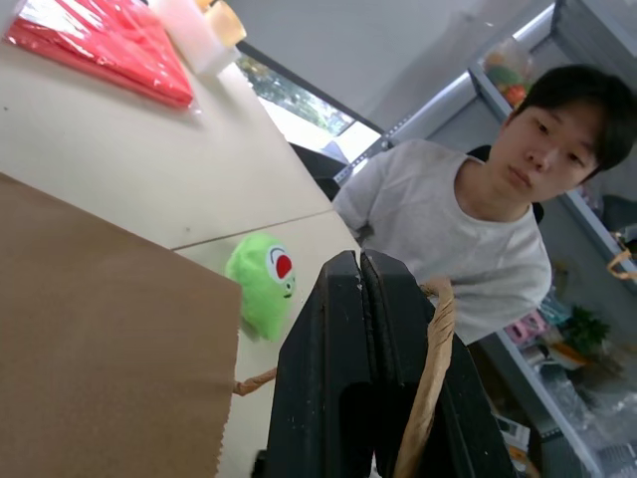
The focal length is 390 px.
> Say the depth of the person at pixel (468, 229). [centimeters] Round it.
roughly 76cm
> Say the depth of point (218, 136). [centimeters] Round it.
roughly 51cm
> Say the depth of point (410, 144). [centimeters] Round it.
roughly 84cm
> Say the depth of point (26, 61). [centimeters] Round it.
roughly 32cm
> Say the depth of point (135, 114). [centimeters] Round it.
roughly 39cm
